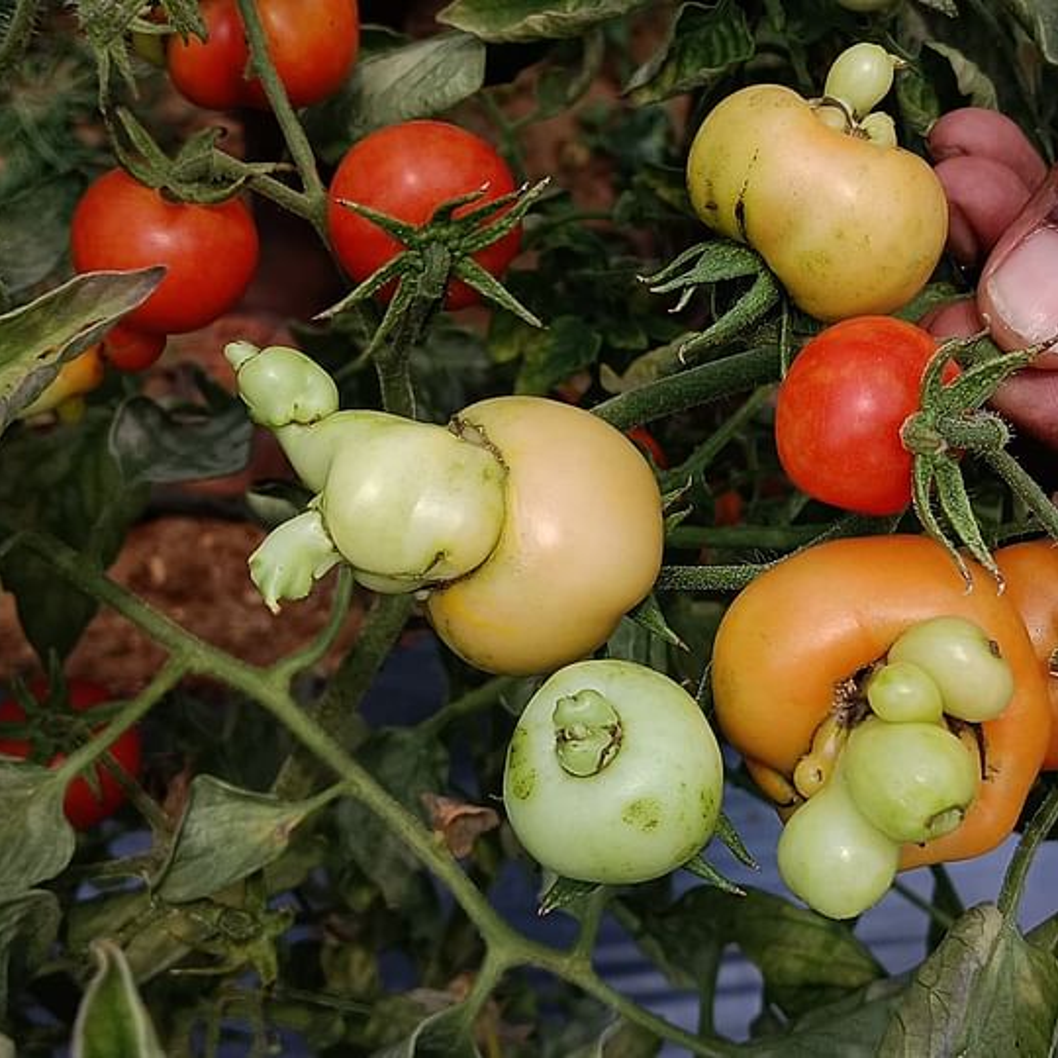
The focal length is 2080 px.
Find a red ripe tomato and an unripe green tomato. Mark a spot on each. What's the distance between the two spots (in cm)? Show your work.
Red ripe tomato: at (855, 412), depth ≈ 28.4 cm
Unripe green tomato: at (614, 774), depth ≈ 27.0 cm
Difference in the image plane ≈ 5.8 cm
Depth difference = 28.4 - 27.0 = 1.4 cm
Distance = sqrt(difference in the image plane^2 + depth difference^2) = sqrt(5.8^2 + 1.4^2) = 6.0 cm
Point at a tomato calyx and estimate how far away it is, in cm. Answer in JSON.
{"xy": [443, 251], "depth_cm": 29.3}
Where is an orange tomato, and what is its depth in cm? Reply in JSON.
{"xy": [853, 633], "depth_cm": 28.7}
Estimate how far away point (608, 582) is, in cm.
28.8
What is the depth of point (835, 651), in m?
0.29
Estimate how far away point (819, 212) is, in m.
0.30
